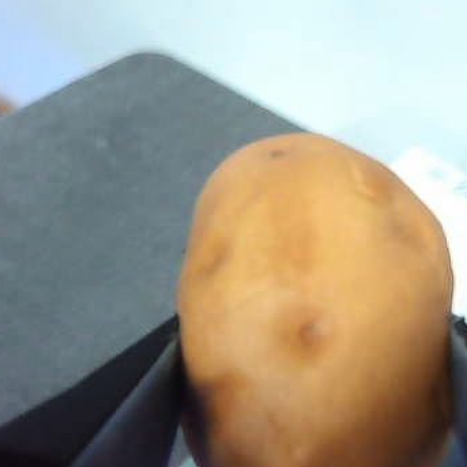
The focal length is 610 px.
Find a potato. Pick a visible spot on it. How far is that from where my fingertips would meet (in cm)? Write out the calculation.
Where the fingertips would meet: pixel (322, 331), depth ≈ 13.4 cm
Potato: pixel (316, 282), depth ≈ 10.2 cm
Ahead = object depth - fingertip depth = 10.2 - 13.4 = -3.2 cm
Right of the fingertips ≈ -0.1 cm
Down from the fingertips ≈ -1.4 cm
Straight-line distance = sqrt(ahead^2 + right^2 + down^2) = sqrt((-3.2)^2 + (-0.1)^2 + (-1.4)^2) = 3.5 cm
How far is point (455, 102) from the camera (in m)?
0.704
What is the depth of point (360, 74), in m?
0.760
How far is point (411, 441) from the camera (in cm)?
10.7
